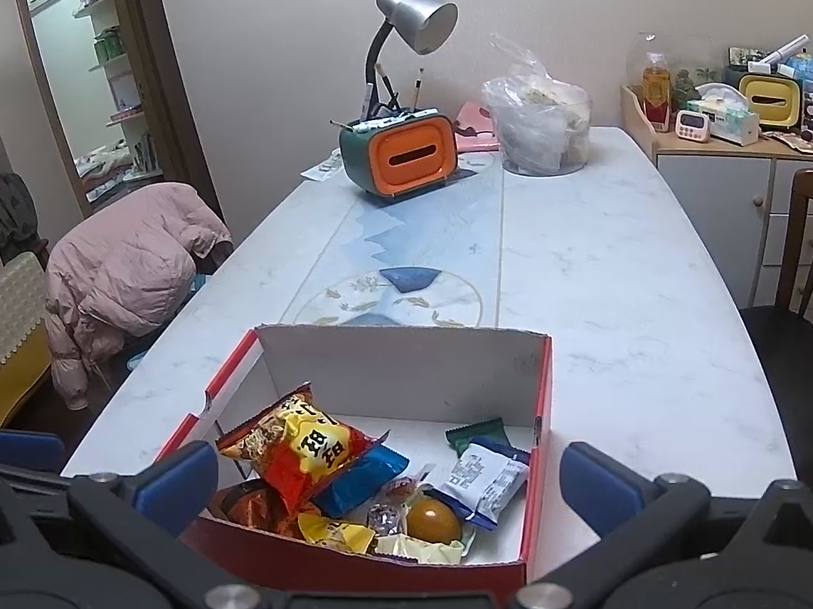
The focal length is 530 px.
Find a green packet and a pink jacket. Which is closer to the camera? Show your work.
Green packet: at (491, 430), depth: about 47.1 cm
Pink jacket: at (123, 271), depth: about 120.8 cm
Compare the depths: 47.1 < 120.8
Answer: green packet
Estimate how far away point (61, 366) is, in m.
1.242
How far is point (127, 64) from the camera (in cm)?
275.9
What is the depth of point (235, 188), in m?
1.631
